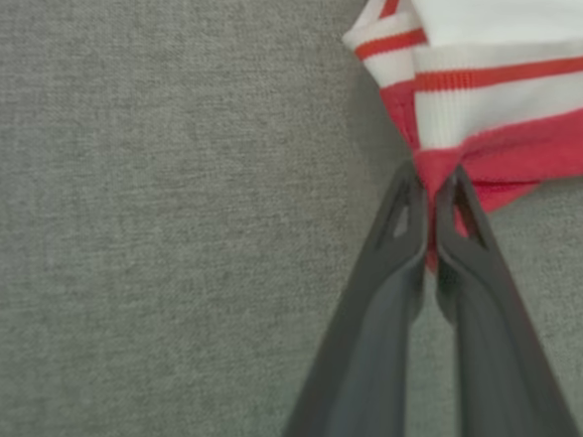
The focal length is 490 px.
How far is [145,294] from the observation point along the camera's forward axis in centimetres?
13.5

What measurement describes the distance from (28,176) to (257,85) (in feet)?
0.200

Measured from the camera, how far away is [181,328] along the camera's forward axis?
0.442 ft

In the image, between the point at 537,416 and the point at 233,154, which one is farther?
the point at 233,154

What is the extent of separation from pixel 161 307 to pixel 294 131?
0.186 ft

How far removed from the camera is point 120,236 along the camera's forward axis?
13.6 cm

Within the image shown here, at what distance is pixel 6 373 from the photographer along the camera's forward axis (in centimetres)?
13.2

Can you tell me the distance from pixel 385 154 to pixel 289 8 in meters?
0.055

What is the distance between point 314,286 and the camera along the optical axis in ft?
0.452

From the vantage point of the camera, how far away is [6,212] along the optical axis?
0.443 feet

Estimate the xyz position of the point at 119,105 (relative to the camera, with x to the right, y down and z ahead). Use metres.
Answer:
(-0.045, -0.031, 0.140)

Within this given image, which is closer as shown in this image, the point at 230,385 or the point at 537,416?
the point at 537,416

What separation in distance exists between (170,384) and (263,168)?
5.8 centimetres

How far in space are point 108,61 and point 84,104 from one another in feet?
0.045

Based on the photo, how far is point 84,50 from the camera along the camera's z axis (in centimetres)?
14.2

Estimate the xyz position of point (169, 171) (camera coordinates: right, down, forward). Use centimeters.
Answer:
(-3.1, -1.3, 13.8)

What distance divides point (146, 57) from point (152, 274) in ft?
0.195

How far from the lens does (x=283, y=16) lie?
0.483 feet

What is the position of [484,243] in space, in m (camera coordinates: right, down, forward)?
(0.032, 0.005, 0.078)

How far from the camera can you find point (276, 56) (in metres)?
0.145
